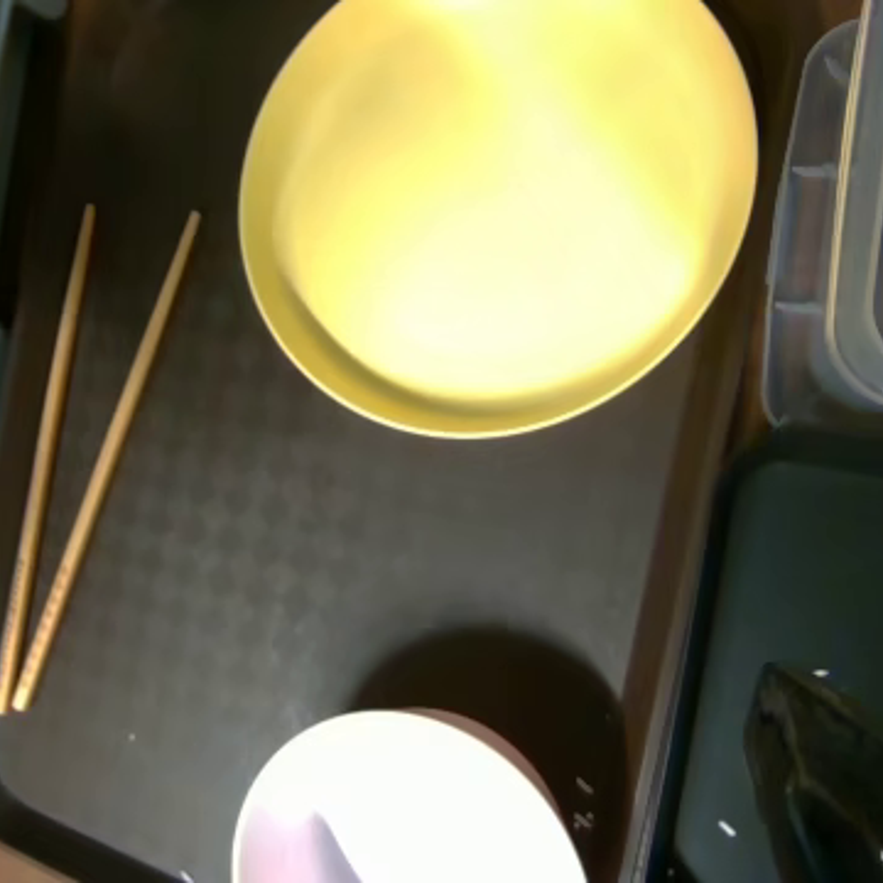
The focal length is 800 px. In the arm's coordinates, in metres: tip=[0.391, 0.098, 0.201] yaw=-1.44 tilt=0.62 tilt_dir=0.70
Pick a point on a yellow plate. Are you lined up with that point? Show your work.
Yellow plate: at (501, 168)
Going straight down, the gripper lands at: (551, 578)
Gap right in the image ≈ -0.015 m
Gap up in the image ≈ 0.153 m
Image right, in the arm's axes = (cos(yaw), sin(yaw)) = (cos(-1.44), sin(-1.44)) = (0.130, -0.991)
Image up, in the arm's axes = (-sin(yaw), cos(yaw)) = (0.991, 0.130)
Move = gap right * image right + gap up * image up = -0.015 * (0.130, -0.991) + 0.153 * (0.991, 0.130) = (0.150, 0.035) m
Target = tip + move = (0.391, 0.098) + (0.150, 0.035) = (0.541, 0.133) m
Distance to move = sqrt(0.150^2 + 0.035^2) = 0.154 m
Lined up (within 0.02 m)? 0.154 >= 0.02, so no
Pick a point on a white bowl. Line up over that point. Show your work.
White bowl: at (396, 798)
Going straight down, the gripper lands at: (551, 578)
Gap right in the image ≈ -0.057 m
Gap up in the image ≈ -0.084 m
Image right, in the arm's axes = (cos(yaw), sin(yaw)) = (cos(-1.44), sin(-1.44)) = (0.130, -0.991)
Image up, in the arm's axes = (-sin(yaw), cos(yaw)) = (0.991, 0.130)
Move = gap right * image right + gap up * image up = -0.057 * (0.130, -0.991) + (-0.084) * (0.991, 0.130) = (-0.091, 0.046) m
Target = tip + move = (0.391, 0.098) + (-0.091, 0.046) = (0.300, 0.144) m
Distance to move = sqrt((-0.091)^2 + 0.046^2) = 0.102 m
Lined up to begin with (within 0.02 m)? 0.102 >= 0.02, so no
